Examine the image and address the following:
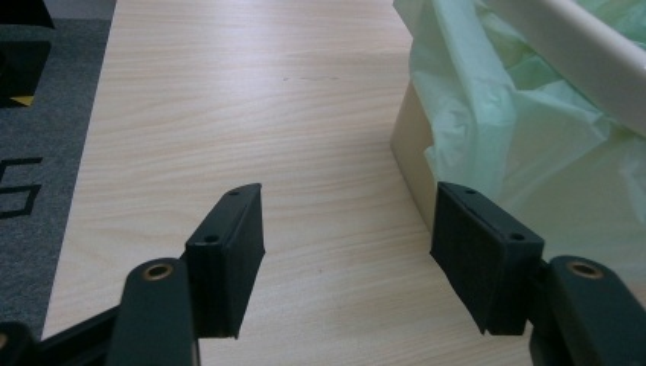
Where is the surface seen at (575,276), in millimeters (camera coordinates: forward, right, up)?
(62, 48, -18)

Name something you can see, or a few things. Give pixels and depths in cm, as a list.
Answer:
- bin wall [412,153]: 23.8 cm

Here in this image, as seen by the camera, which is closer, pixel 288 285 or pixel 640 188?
pixel 640 188

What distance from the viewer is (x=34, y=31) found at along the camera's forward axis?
127.8 cm

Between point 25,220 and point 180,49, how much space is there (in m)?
0.85

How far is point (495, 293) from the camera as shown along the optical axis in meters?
0.07

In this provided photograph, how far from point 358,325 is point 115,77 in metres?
0.28

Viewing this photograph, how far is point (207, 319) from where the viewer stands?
0.241 ft

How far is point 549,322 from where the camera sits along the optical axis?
6.4 centimetres

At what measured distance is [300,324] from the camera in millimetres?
183

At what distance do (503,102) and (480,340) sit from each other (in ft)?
0.47

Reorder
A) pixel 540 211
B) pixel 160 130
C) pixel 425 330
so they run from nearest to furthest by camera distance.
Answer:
pixel 540 211
pixel 425 330
pixel 160 130

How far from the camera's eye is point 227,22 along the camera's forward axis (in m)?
0.35

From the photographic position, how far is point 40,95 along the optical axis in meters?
1.09

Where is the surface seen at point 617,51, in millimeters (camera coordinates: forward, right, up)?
(102, 92, 41)

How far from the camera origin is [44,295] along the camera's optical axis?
747 millimetres

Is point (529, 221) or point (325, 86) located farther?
point (325, 86)

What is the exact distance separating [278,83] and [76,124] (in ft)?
3.44
